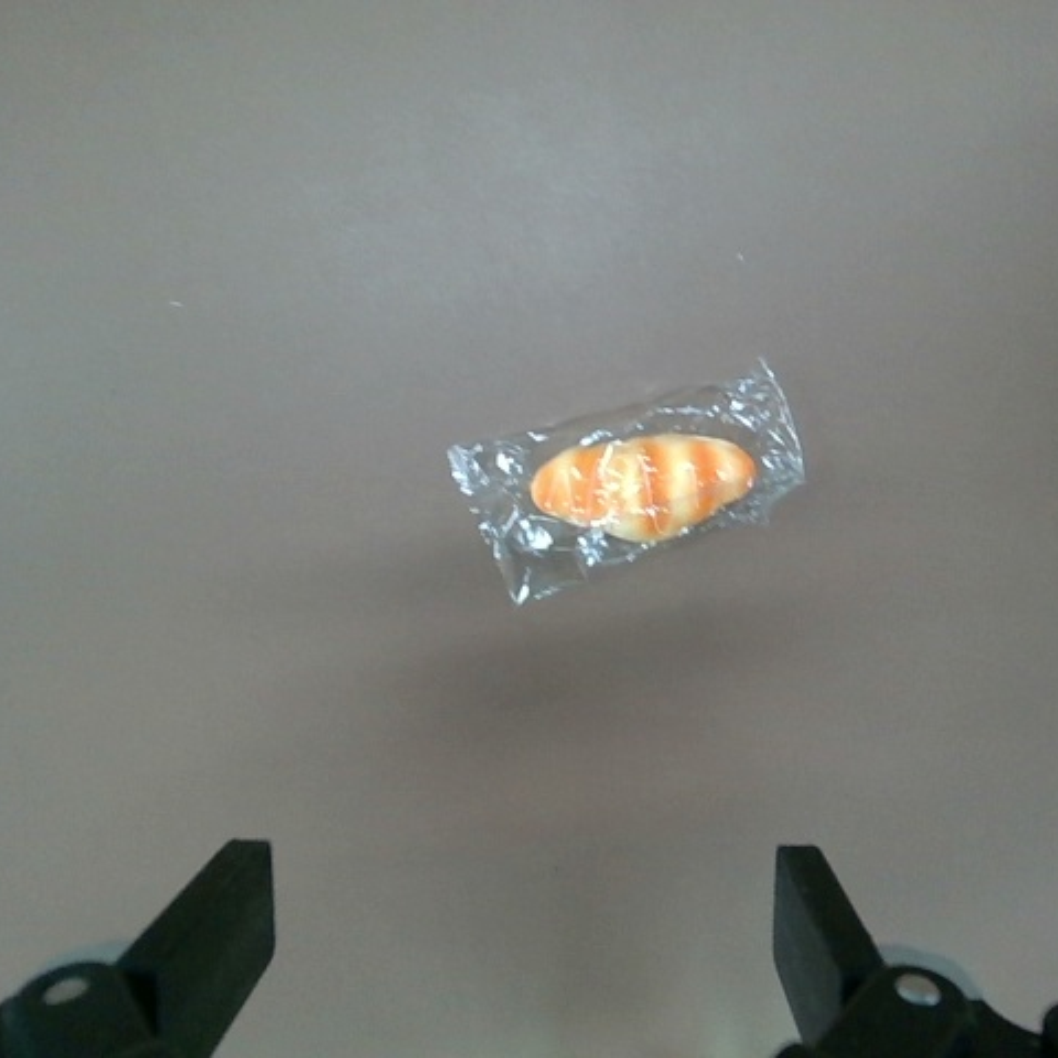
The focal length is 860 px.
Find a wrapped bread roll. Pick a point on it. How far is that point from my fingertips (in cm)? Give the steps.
Where the fingertips would meet: at (517, 814), depth: about 16.3 cm
Wrapped bread roll: at (633, 486), depth: about 49.3 cm
Forward = object depth - fingertip depth = 49.3 - 16.3 = 33.0 cm
Right of the fingertips: about 4.2 cm
Down from the fingertips: about -8.4 cm
Straight-line distance = sqrt(forward^2 + right^2 + down^2) = sqrt(33.0^2 + 4.2^2 + (-8.4)^2) = 34.3 cm
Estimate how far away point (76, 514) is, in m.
0.521
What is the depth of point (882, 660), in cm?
55.1
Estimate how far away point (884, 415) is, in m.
0.521
